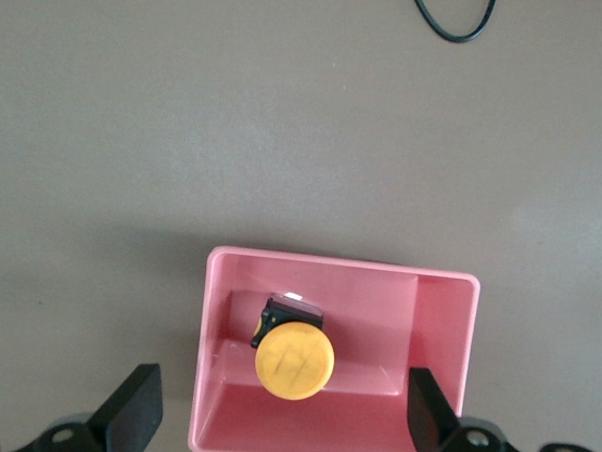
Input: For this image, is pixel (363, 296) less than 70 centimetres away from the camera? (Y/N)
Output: Y
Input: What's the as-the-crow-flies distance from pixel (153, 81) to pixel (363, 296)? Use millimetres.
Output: 198
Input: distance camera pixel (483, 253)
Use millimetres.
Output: 294
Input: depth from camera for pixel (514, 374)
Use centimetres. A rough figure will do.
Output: 30
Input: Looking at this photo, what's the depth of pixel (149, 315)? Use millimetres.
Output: 278
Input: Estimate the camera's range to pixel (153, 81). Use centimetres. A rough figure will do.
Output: 27
